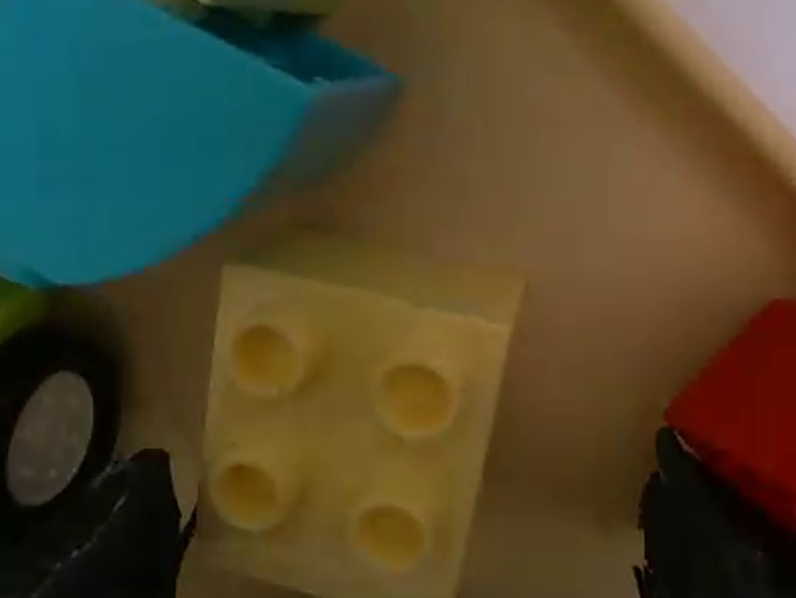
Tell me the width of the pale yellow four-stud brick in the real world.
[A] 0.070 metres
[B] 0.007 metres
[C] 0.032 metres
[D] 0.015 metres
[C] 0.032 metres
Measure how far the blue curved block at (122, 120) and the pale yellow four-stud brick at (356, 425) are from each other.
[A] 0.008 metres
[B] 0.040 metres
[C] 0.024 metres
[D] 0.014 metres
[B] 0.040 metres
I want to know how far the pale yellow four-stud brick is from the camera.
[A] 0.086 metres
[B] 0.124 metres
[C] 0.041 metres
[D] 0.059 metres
[A] 0.086 metres
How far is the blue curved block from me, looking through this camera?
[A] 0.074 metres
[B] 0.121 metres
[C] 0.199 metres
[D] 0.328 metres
[A] 0.074 metres
